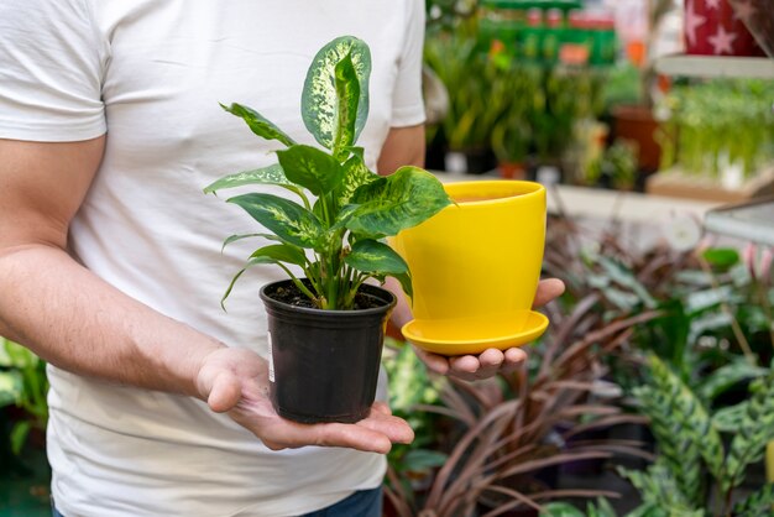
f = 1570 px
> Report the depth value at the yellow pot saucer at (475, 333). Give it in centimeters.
Roughly 149.2 cm from the viewpoint.
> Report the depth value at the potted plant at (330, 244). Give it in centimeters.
Roughly 137.9 cm from the viewpoint.
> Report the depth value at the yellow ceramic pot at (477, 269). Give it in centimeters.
Roughly 146.9 cm from the viewpoint.
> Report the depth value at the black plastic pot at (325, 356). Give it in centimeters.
Roughly 136.6 cm from the viewpoint.
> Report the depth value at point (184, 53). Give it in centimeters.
Roughly 146.7 cm from the viewpoint.
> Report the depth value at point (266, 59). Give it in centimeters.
Roughly 151.1 cm from the viewpoint.
